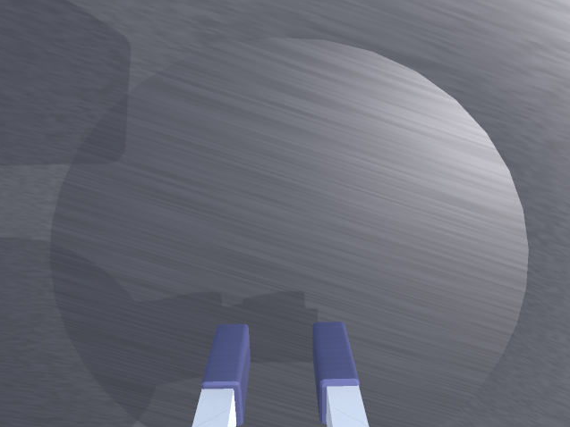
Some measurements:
how far pixel (7,393) from the plate near (285,207) Around 11.1cm, point to point.
Please tell me the depth of the plate near (285,207) as seen from the camera. Close to 11.2cm.
Camera-to-pixel (516,311) range? I'd estimate 12.0cm.
Has pixel (513,345) got more than 20cm of space between it and the camera? Reply YES or NO. NO
Report the depth value at pixel (192,80). 10.2cm.
Let me know how far beyond pixel (178,5) pixel (370,335) sits along the viewing direction. About 3.0cm further away.
For this image, determine the depth of pixel (171,298). Roughly 12.2cm from the viewpoint.
How far off is pixel (7,393) from whoever took this picture? It's roughly 12.6cm from the lens.
